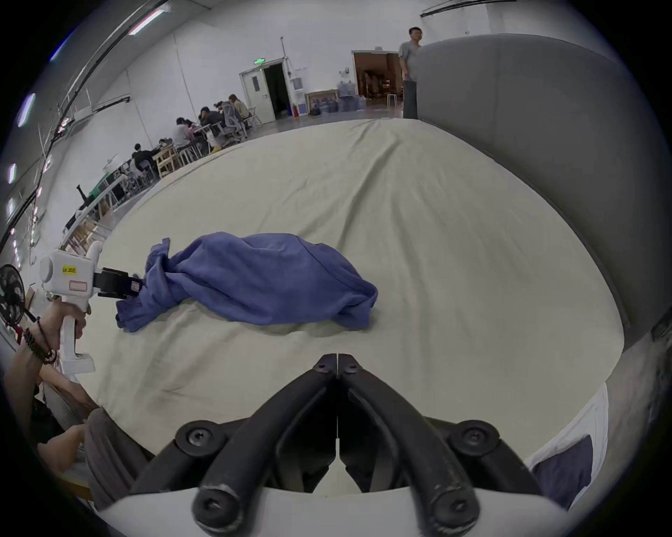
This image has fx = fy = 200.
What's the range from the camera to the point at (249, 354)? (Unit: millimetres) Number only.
199
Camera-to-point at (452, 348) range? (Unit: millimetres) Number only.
175
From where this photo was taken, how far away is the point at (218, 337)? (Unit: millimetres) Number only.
216
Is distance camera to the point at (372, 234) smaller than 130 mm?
Nope
